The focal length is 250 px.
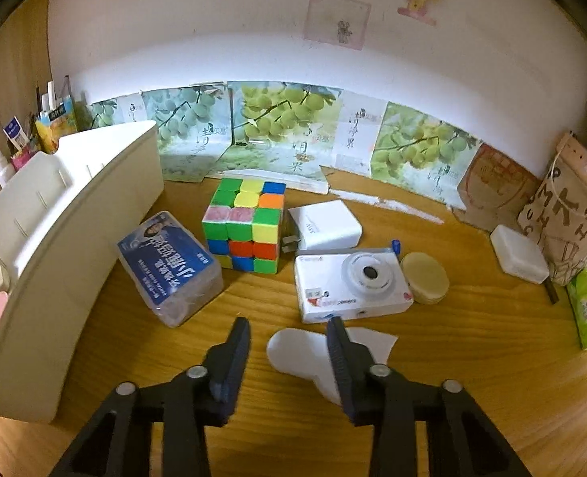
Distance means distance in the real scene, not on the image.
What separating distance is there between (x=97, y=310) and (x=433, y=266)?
30.5 cm

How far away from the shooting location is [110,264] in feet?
0.59

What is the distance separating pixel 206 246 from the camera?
21.6 cm

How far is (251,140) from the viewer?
348mm

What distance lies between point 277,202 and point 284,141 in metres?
0.20

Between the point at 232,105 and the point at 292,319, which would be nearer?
the point at 292,319

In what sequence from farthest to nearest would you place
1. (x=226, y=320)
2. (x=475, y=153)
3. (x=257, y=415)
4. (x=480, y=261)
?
(x=475, y=153), (x=480, y=261), (x=226, y=320), (x=257, y=415)

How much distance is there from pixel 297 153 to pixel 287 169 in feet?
0.16

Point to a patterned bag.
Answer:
(567, 225)

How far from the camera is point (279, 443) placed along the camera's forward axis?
0.12 m

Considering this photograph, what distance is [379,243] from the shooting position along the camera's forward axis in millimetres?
240

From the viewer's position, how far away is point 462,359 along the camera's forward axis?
158 mm

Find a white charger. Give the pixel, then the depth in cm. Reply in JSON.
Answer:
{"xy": [325, 225], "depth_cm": 21.1}

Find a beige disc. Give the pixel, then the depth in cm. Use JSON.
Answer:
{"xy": [424, 277], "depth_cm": 19.7}

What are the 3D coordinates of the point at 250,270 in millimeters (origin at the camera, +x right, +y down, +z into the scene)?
(-35, 26, 199)

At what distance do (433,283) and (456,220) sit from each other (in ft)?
0.50

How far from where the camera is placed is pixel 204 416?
5.9 centimetres

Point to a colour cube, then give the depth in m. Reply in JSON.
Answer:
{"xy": [245, 225], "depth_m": 0.164}

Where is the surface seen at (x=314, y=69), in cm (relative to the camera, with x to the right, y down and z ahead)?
(2.7, -21.5, 26.0)

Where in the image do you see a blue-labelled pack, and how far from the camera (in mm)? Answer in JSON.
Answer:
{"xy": [169, 265], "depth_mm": 159}

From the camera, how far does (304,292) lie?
172 millimetres
